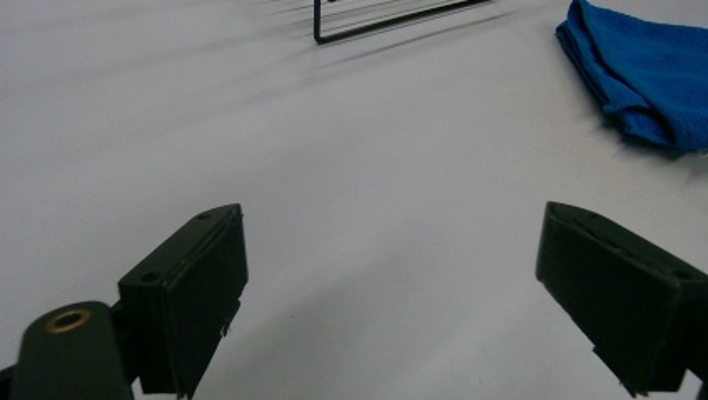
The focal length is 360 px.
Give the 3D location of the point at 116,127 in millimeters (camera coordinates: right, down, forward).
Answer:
(-124, -38, 187)

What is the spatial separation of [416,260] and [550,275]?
71mm

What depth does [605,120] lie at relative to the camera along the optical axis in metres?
0.24

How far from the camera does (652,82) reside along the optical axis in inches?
9.81

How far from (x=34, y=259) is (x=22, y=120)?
87 millimetres

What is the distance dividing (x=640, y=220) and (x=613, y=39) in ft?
0.57

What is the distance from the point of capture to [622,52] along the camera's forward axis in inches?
10.63

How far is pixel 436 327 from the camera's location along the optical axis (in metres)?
0.14

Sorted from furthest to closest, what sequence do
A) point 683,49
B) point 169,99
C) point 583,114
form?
1. point 683,49
2. point 583,114
3. point 169,99

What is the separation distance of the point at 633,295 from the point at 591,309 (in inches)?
0.48

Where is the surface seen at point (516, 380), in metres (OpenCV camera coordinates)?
(0.060, 0.067, 0.133)

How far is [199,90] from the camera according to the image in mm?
211

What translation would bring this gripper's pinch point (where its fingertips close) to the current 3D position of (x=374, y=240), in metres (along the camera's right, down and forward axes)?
(0.000, 0.011, 0.050)

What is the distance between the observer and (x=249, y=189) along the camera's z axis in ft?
0.57

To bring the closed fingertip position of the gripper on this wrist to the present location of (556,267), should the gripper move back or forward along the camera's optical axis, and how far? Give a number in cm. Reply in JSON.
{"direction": "back", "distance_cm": 2.4}

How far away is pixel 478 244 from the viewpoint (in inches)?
6.64

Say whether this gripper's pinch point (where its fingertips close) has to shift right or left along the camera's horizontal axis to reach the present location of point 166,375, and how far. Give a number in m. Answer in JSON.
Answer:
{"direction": "left", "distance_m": 0.044}

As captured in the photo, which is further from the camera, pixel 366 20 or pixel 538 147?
pixel 366 20

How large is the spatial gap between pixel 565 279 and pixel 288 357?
9.4cm

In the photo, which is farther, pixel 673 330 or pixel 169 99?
pixel 169 99

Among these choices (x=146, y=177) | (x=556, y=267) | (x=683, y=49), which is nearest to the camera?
(x=556, y=267)

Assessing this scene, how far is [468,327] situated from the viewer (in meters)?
0.14

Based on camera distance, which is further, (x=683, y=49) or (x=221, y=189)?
(x=683, y=49)

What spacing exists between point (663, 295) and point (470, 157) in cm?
14.6

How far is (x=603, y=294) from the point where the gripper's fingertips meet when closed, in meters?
0.06

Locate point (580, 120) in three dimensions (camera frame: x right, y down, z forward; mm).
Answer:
(149, -52, 237)

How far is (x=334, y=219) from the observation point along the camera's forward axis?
0.552 feet
